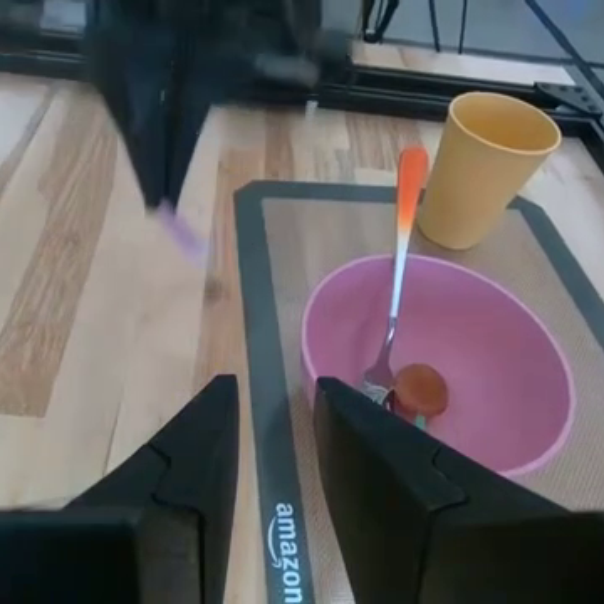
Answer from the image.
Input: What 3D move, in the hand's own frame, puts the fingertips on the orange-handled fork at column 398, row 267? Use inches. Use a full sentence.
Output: Using the gripper's own axes, the move from the fingertips to the orange-handled fork at column 398, row 267 is 3.8 in to the right, 1.6 in down and 9.0 in forward.
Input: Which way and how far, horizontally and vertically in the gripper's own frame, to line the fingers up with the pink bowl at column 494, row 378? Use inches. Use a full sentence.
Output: The sideways and vertical offset from the gripper's axis to the pink bowl at column 494, row 378 is 6.2 in to the right and 4.2 in down.
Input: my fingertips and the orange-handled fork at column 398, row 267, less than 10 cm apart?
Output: No.
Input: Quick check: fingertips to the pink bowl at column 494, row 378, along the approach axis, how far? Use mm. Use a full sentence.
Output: Measured along the approach axis, the fingertips are short of the pink bowl at column 494, row 378 by 206 mm.
